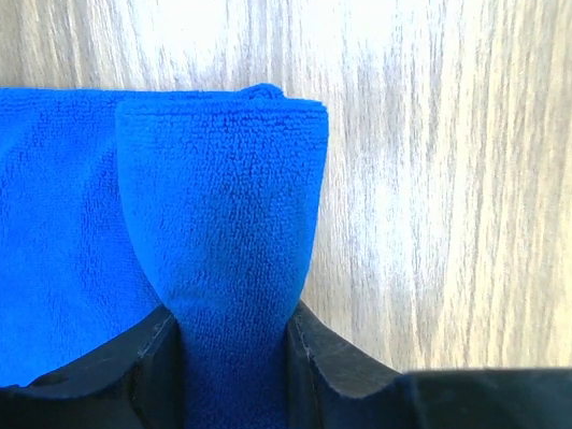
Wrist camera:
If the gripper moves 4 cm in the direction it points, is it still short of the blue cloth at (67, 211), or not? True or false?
False
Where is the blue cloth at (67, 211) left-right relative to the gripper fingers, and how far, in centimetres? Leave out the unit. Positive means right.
-5.7
